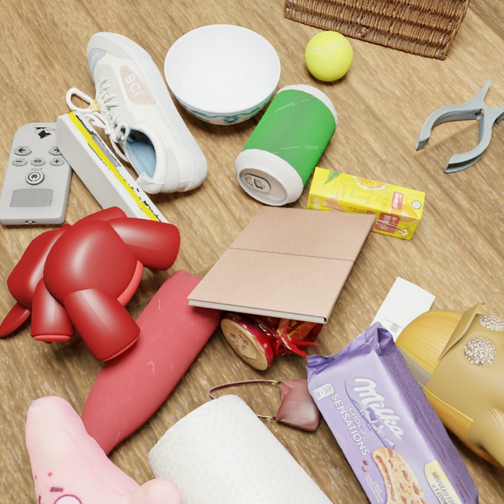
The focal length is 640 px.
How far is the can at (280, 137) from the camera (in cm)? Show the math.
Edges: (318, 89), (254, 199)
True size parallel to the image plane ≈ 15.6 cm
Apparent size = √((318 − 254)² + (199 − 89)²) = 127 px
Distance = focal length × true size ÷ apparent size = 640 × 15.6 ÷ 127 = 78.6 cm
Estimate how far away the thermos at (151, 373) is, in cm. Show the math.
Edges: (200, 278), (90, 436)
True size parallel to the image plane ≈ 19.5 cm
Apparent size = √((200 − 90)² + (436 − 278)²) = 193 px
Distance = focal length × true size ÷ apparent size = 640 × 19.5 ÷ 193 = 64.7 cm
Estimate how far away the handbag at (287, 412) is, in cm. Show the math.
Edges: (208, 390), (319, 420)
True size parallel to the image plane ≈ 12.2 cm
Apparent size = √((319 − 208)² + (420 − 390)²) = 115 px
Distance = focal length × true size ÷ apparent size = 640 × 12.2 ÷ 115 = 67.9 cm
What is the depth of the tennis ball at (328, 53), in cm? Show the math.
Edges: (328, 30), (328, 82)
True size parallel to the image plane ≈ 7.0 cm
Apparent size = 82 − 30 = 52 px
Distance = focal length × true size ÷ apparent size = 640 × 7.0 ÷ 52 = 86.2 cm
